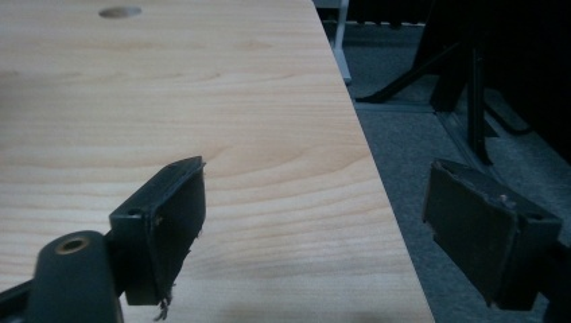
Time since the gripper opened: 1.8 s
### How far does the grey floor at [404, 155] lie from the point of view of this shot? Give it in centimetres. Use a full sentence.
From where the picture was taken, the grey floor at [404, 155] is about 114.5 centimetres away.

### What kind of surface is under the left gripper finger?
a pale wooden tabletop

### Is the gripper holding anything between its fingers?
No, the gripper is open and holding nothing.

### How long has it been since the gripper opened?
1.8 s

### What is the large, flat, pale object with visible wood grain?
It is a wooden table.

